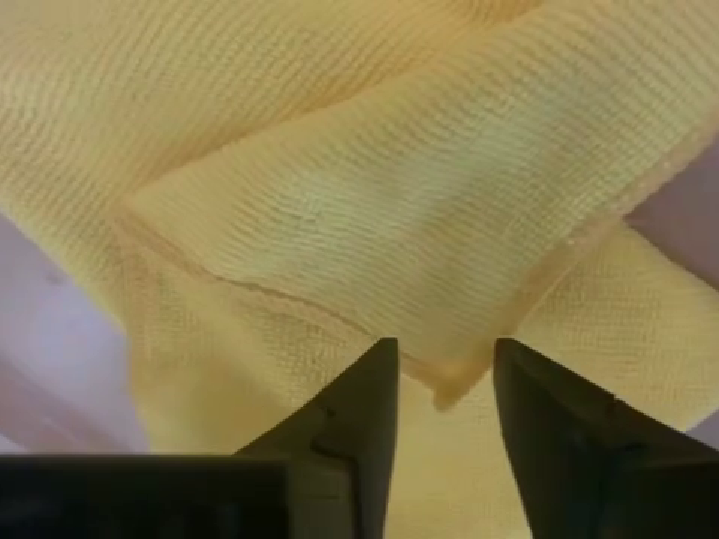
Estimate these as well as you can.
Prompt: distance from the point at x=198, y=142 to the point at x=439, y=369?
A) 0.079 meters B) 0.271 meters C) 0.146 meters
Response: A

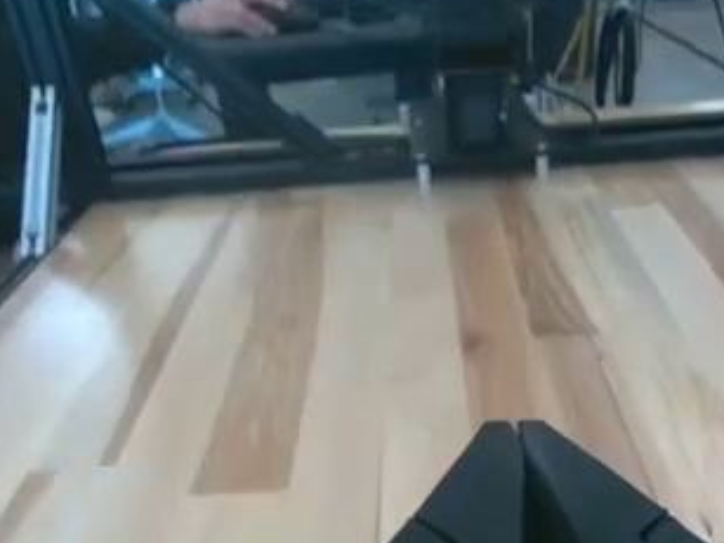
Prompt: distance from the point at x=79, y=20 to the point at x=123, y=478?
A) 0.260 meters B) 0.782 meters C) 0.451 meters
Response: C

